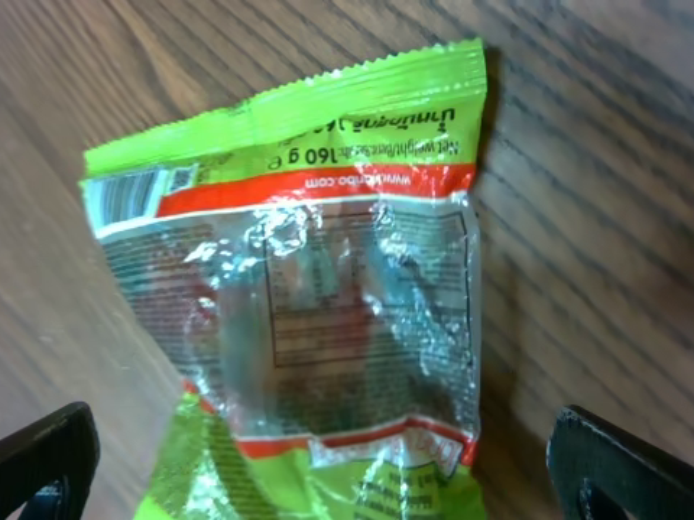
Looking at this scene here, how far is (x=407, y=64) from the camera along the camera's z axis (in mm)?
129

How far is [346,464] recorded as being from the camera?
0.443ft

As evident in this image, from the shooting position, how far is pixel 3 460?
0.218 ft

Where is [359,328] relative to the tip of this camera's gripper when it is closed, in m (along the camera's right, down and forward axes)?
(0.009, -0.015, 0.039)

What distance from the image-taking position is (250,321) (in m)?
0.14

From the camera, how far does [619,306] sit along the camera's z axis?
126 millimetres

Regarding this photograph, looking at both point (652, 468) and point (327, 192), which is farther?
point (327, 192)

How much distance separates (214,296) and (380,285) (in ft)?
0.17

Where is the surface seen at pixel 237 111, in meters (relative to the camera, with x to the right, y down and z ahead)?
(-0.036, -0.049, 0.153)

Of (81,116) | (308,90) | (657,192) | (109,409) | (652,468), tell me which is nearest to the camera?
(652,468)

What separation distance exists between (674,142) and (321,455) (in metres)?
0.12

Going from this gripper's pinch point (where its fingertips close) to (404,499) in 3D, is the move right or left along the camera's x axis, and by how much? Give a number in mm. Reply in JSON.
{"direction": "right", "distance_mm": 21}

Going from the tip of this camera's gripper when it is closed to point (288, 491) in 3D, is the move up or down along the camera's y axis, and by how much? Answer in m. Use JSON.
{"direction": "down", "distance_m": 0.036}

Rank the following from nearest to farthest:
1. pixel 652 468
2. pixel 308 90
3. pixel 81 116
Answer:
pixel 652 468
pixel 308 90
pixel 81 116

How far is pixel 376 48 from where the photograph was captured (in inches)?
5.25

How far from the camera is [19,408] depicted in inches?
10.03

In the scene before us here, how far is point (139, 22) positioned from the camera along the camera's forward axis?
6.38 inches

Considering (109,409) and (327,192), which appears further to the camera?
(109,409)

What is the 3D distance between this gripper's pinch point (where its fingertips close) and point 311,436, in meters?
0.05

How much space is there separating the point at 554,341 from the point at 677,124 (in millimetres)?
61

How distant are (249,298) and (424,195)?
2.28 inches

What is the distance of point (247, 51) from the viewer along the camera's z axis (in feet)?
0.49

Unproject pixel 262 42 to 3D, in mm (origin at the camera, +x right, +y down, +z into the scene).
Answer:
(-27, -69, 146)

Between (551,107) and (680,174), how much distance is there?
0.03m

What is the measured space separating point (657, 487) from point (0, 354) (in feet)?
0.98

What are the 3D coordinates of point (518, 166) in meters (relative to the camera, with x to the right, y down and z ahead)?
(0.045, -0.025, 0.127)

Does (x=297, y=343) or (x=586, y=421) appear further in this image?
(x=297, y=343)
